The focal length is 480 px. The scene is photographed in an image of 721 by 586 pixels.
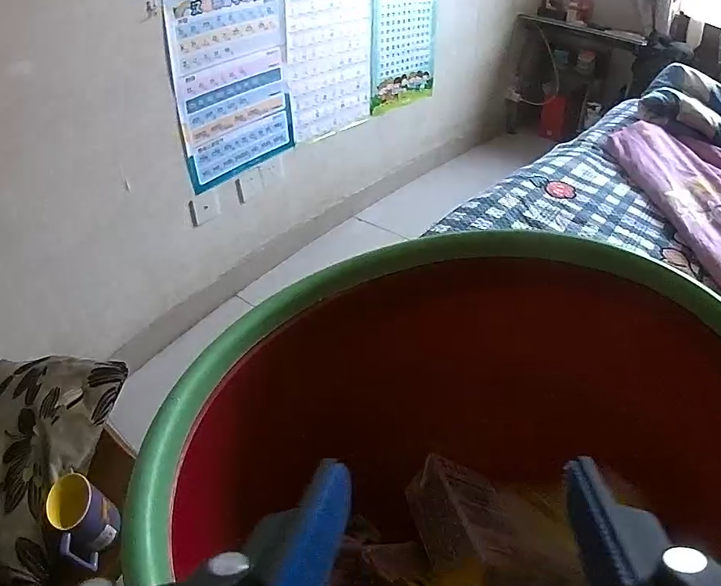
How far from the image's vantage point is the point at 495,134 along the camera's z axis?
101.99 inches

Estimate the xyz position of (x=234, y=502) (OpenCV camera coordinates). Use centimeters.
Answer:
(-5.4, 8.1, 17.6)

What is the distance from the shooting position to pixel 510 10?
2.17 m

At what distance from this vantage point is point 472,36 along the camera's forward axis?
2045 millimetres

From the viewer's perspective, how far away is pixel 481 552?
8.62 inches

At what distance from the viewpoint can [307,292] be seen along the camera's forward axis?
20.2 cm

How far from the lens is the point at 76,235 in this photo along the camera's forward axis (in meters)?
1.11

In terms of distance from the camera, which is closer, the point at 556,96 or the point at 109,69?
the point at 109,69

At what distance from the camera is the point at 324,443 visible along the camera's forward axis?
0.782 feet

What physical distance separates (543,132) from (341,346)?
2.75m

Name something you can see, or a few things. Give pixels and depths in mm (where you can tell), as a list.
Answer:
- floral cushion (14,435)
- purple cup (81,510): 536 mm
- brown carton (462,513): 248 mm

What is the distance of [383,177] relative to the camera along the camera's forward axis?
2.03 m

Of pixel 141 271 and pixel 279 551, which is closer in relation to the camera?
pixel 279 551

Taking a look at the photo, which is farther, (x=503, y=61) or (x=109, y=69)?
(x=503, y=61)

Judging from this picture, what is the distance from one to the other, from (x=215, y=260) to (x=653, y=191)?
51.48 inches

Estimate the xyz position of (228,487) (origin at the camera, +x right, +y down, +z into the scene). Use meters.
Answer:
(-0.054, 0.073, 0.173)

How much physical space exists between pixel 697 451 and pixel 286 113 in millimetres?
1535

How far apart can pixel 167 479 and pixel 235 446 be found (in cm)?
5.0
